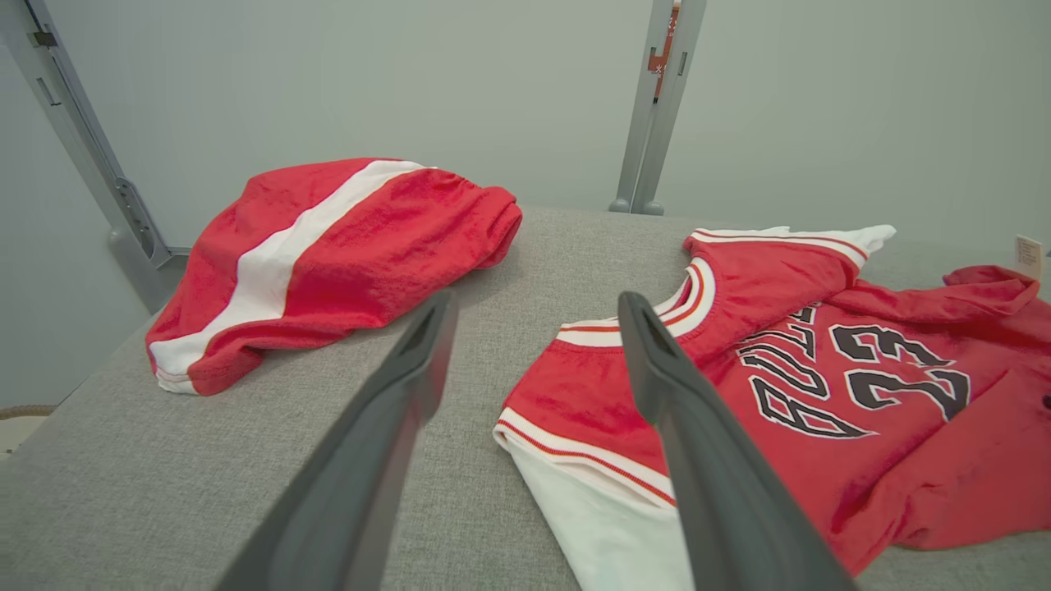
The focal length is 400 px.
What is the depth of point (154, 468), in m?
0.205
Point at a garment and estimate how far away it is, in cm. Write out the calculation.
Location: (345, 236)
Edge pixels: (159, 315), (479, 187)
Apparent size = sqrt((479 - 159)^2 + (315 - 187)^2) = 345 px
Physical size ≈ 24.9 cm
Distance from the camera = focal length * physical size / apparent size = 400 * 24.9 / 345 = 28.9 cm
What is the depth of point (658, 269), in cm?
35.7
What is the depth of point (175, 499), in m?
0.194
